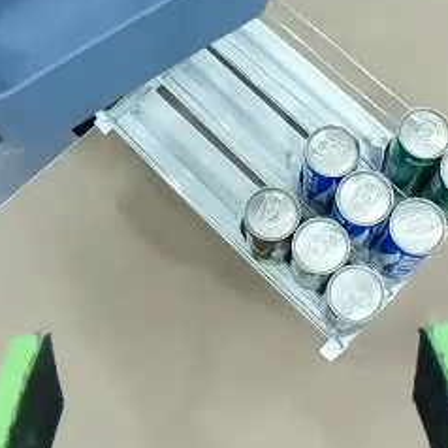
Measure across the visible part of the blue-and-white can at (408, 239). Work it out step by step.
True size ≈ 4.6 cm
Endpoints: (389, 220), (425, 256)
Size in the image = √((425 − 389)² + (256 − 220)²) = 51 px
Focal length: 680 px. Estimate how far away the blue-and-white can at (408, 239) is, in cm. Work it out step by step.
Depth = focal length × true size ÷ size in the image = 680 × 4.6 ÷ 51 = 61.3 cm
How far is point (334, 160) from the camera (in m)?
0.608
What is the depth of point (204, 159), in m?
0.761
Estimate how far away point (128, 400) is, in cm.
67.0
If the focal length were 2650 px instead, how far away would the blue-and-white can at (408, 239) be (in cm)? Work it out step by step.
Depth = focal length × true size ÷ size in the image = 2650 × 4.6 ÷ 51 = 239.0 cm
